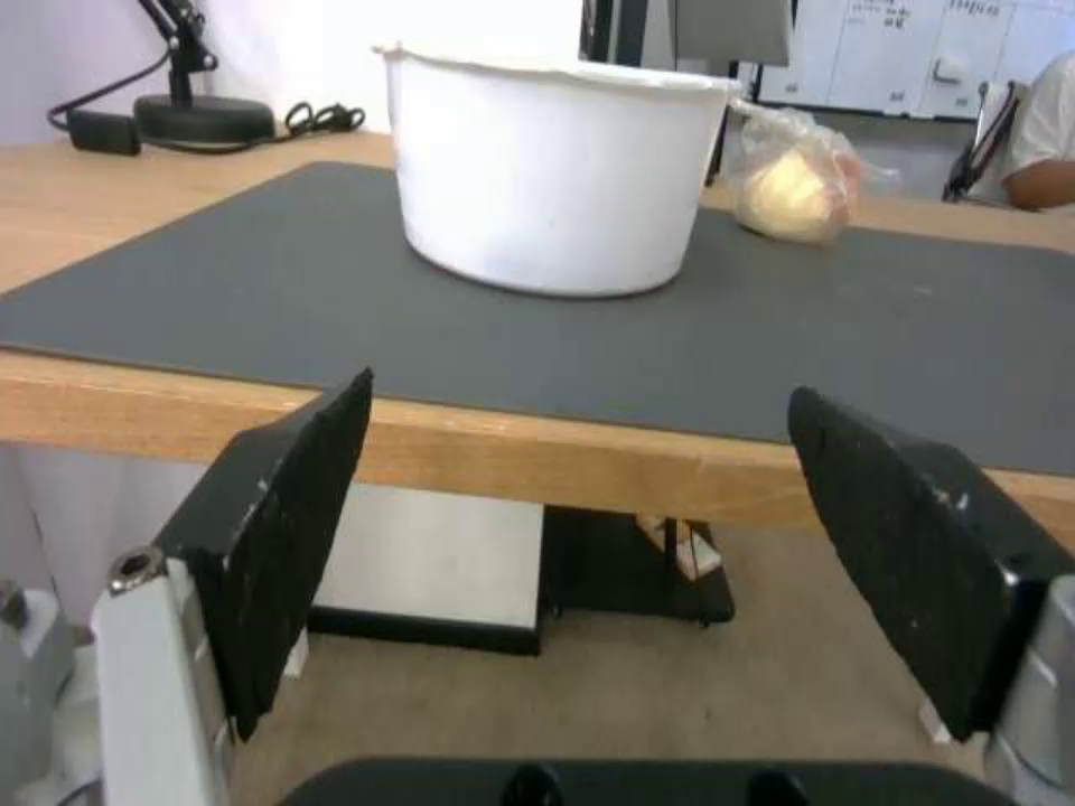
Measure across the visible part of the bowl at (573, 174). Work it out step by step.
Actual span: about 18.4 cm
Edge pixels: (392, 135), (697, 201)
Span in pixels = sqrt((697 - 392)^2 + (201 - 135)^2) = 312 px
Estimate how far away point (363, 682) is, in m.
1.065
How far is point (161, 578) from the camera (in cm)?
7.4
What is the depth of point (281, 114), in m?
0.812
